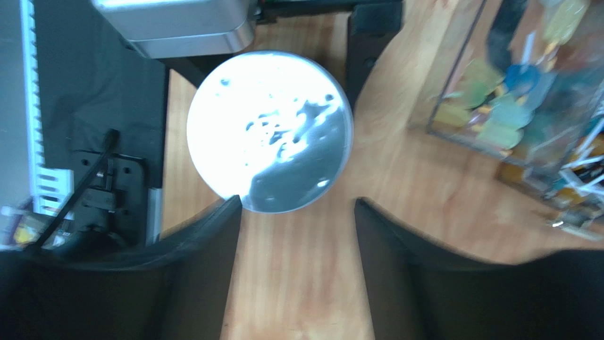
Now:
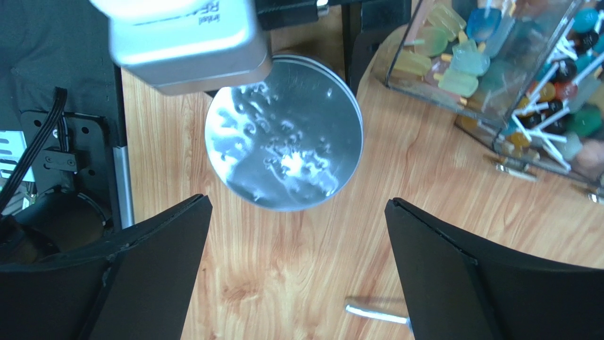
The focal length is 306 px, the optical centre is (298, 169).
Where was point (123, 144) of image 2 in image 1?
[159, 186]
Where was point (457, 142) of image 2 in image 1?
[501, 196]
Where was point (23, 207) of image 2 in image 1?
[56, 244]
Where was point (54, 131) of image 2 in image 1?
[99, 170]
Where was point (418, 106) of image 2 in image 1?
[457, 158]
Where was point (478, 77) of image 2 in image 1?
[520, 130]
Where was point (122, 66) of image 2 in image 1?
moved
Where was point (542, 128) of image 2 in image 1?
[597, 184]
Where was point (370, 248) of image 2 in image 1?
hidden
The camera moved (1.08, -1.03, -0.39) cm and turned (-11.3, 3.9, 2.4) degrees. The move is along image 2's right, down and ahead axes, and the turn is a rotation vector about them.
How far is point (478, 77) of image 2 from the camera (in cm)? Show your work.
Same point in image 1: (520, 130)
Lens distortion: small
Without the rotation = (520, 130) rotated by (11.3, -3.9, -2.4) degrees = (496, 61)
Disparity in x = 496 − 478 = 18 px
Pixels from centre = 496 − 298 = 198 px
Depth = (focal length × move right − pixels from centre × move ahead) ÷ disparity = (306 × 1.08 − 198 × (-0.39)) ÷ 18 = (330.48 − (-77.22)) ÷ 18 = 407.7 ÷ 18 = 22.6 cm
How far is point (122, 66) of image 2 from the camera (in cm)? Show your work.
Same point in image 1: it moved, so can't triangulate
Estimated depth ≈ 8.2 cm
